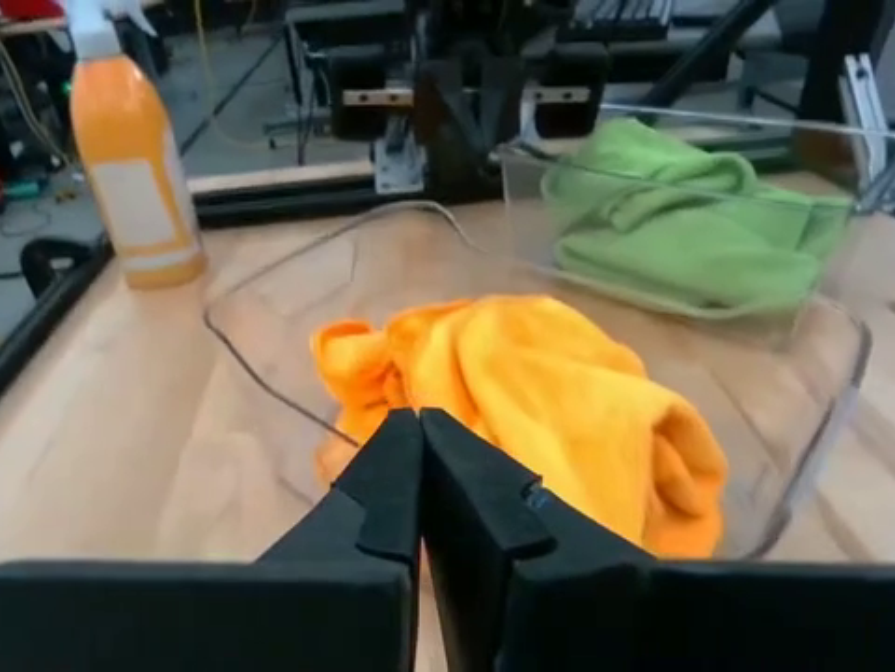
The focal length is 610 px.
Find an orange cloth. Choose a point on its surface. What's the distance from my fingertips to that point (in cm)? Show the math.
Where the fingertips would meet: at (418, 448), depth ≈ 11.0 cm
Orange cloth: at (504, 361), depth ≈ 27.1 cm
Ahead = object depth - fingertip depth = 27.1 - 11.0 = 16.1 cm
Right of the fingertips ≈ 5.3 cm
Down from the fingertips ≈ -1.1 cm
Straight-line distance = √(ahead² + right² + down²) = √(16.1² + 5.3² + (-1.1)²) = 17.0 cm
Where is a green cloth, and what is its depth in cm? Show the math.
Location: (696, 241)
Opposite edges: (543, 179), (821, 274)
Size in pixels = √((821 - 543)² + (274 - 179)²) = 294 px
Actual size ≈ 19.5 cm
Depth = focal length · actual size / size in pixels = 610 · 19.5 / 294 = 40.5 cm
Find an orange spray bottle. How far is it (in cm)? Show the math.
Location: (127, 148)
Opposite edges: (78, 153), (172, 130)
Size in pixels = √((172 - 78)² + (153 - 130)²) = 97 px
Actual size ≈ 7.9 cm
Depth = focal length · actual size / size in pixels = 610 · 7.9 / 97 = 49.7 cm
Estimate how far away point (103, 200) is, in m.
0.523
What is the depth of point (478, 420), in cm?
25.5
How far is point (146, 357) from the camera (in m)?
0.472
